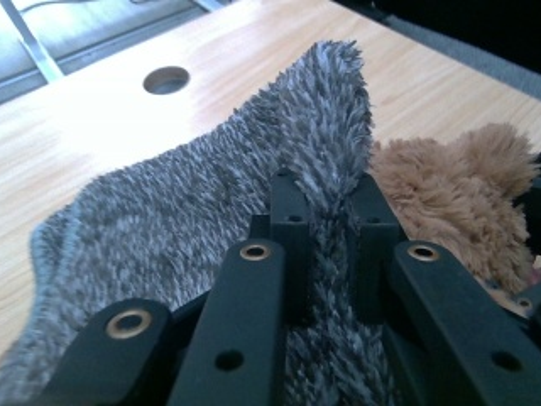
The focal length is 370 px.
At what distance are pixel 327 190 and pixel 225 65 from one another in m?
0.35

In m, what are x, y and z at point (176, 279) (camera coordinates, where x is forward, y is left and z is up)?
(0.122, 0.030, -0.025)

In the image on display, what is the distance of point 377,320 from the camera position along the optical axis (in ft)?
0.28

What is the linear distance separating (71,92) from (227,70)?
0.541ft

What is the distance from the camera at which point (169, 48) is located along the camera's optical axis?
0.44 metres

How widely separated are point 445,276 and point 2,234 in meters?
0.33

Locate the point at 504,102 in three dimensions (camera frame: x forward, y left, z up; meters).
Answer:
(0.346, -0.233, 0.100)

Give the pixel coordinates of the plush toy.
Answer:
(453,210)

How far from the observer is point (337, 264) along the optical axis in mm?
90

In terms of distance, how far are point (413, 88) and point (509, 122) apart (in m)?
0.10

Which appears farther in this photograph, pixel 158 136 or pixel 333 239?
pixel 158 136

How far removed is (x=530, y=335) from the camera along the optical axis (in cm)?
6.0

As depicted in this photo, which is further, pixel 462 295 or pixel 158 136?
pixel 158 136

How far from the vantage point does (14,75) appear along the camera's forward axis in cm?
147.7

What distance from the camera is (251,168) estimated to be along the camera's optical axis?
136mm

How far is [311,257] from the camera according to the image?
0.09 metres

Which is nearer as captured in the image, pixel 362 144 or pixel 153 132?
pixel 362 144

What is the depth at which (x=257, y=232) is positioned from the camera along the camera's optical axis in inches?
3.77
